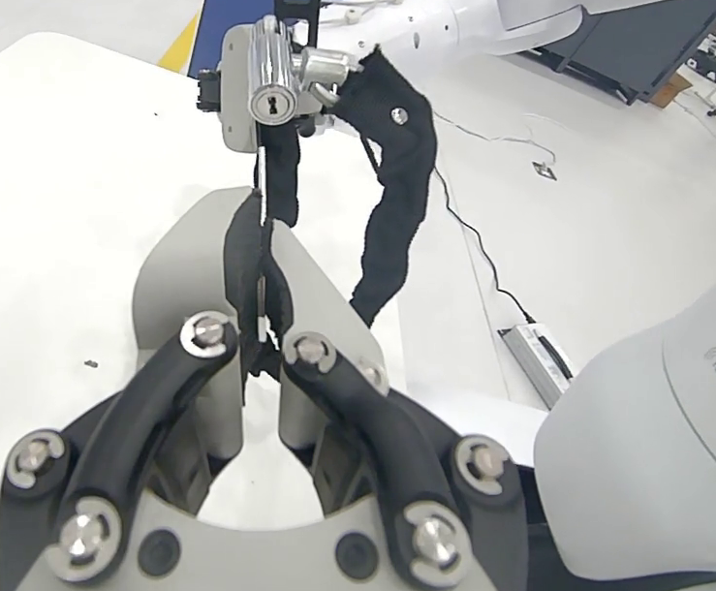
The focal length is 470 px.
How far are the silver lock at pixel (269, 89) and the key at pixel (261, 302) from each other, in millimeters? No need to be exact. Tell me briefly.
It's about 83 mm.
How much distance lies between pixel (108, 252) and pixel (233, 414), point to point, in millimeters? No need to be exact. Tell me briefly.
I get 396 mm.
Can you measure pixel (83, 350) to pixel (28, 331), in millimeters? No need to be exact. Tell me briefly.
About 47 mm, straight-line.
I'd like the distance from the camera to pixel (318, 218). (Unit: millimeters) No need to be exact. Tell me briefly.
595 mm or so.
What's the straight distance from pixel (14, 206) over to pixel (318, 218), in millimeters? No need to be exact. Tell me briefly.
Around 351 mm.
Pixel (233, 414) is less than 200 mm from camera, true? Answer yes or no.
Yes.
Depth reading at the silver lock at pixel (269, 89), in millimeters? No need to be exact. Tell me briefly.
I'd say 154 mm.
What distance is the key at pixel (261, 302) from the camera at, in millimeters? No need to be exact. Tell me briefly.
Around 118 mm.
